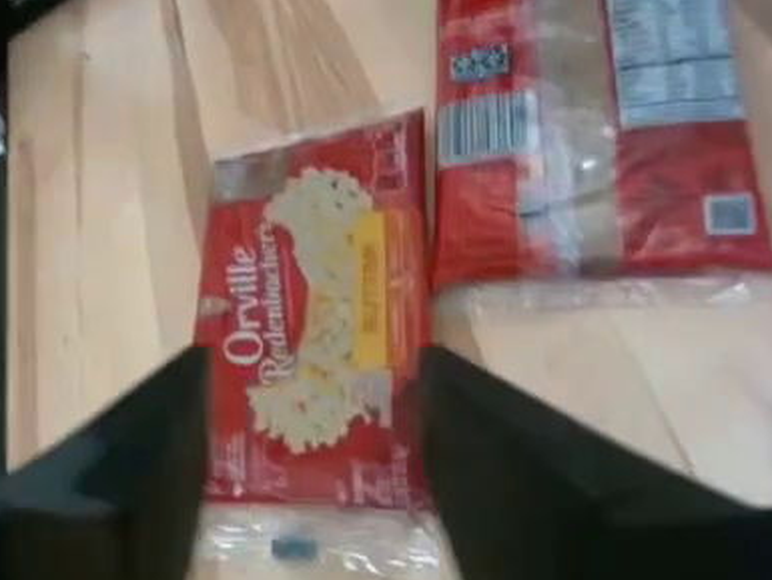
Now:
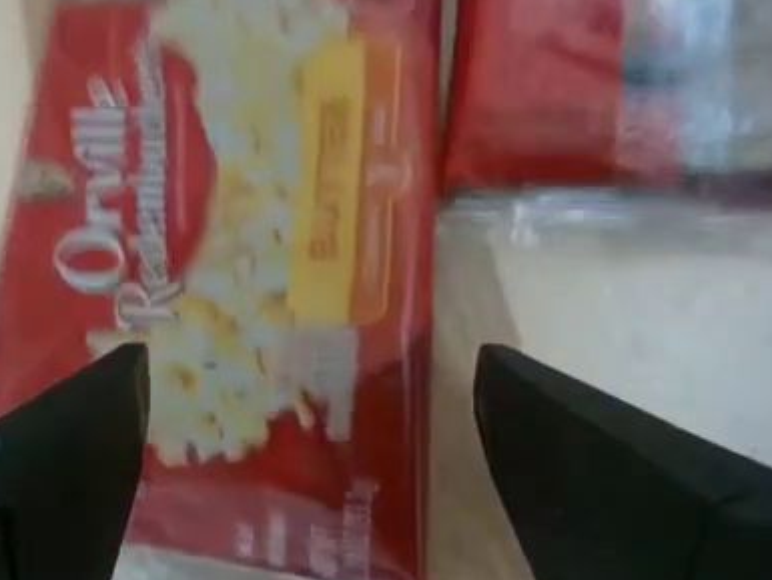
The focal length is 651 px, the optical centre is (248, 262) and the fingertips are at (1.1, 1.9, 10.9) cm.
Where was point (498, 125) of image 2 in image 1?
[458, 250]
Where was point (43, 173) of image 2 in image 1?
[212, 304]
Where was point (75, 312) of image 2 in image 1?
[237, 378]
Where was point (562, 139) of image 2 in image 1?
[491, 254]
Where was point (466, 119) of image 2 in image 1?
[441, 248]
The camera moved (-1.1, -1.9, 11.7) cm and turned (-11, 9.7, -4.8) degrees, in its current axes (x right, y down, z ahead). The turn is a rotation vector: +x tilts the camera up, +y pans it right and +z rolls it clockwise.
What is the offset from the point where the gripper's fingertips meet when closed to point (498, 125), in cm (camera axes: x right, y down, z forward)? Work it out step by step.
In image 1: (458, 250)
Lens distortion: small
Corrected for the turn = (458, 250) rotated by (11, -9.7, 4.8) degrees = (350, 139)
Parallax in x = 350 − 498 = -148 px
Pixels from centre = 350 − 248 = 102 px
Depth = (focal length × move right − pixels from centre × move ahead) ÷ parallax = (651 × (-1.1) − 102 × 11.7) ÷ (-148) = (-716.1 − 1193.4) ÷ (-148) = -1909.5 ÷ (-148) = 12.9 cm
Right of the camera = (x − centre x) × depth ÷ focal length = (498 − 248) × 12.9 ÷ 651 = 5.0 cm
Down from the camera = (y − centre y) × depth ÷ focal length = (125 − 262) × 12.9 ÷ 651 = -2.7 cm
From the fingertips = (right, down, depth) − fingertips = (5.0, -2.7, 12.9) − (1.1, 1.9, 10.9) = (3.9, -4.6, 2.0) cm
Between the fingers? no
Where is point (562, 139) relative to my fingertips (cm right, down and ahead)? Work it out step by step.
In image 1: (491, 254)
Lens distortion: small
Corrected for the turn = (491, 254) rotated by (11, -9.7, 4.8) degrees = (380, 146)
Parallax in x = 380 − 562 = -182 px
Pixels from centre = 380 − 248 = 132 px
Depth = (focal length × move right − pixels from centre × move ahead) ÷ parallax = (651 × (-1.1) − 132 × 11.7) ÷ (-182) = (-716.1 − 1544.4) ÷ (-182) = -2260.5 ÷ (-182) = 12.4 cm
Right of the camera = (x − centre x) × depth ÷ focal length = (562 − 248) × 12.4 ÷ 651 = 6.0 cm
Down from the camera = (y − centre y) × depth ÷ focal length = (139 − 262) × 12.4 ÷ 651 = -2.3 cm
From the fingertips = (right, down, depth) − fingertips = (6.0, -2.3, 12.4) − (1.1, 1.9, 10.9) = (4.9, -4.2, 1.5) cm
Between the fingers? no
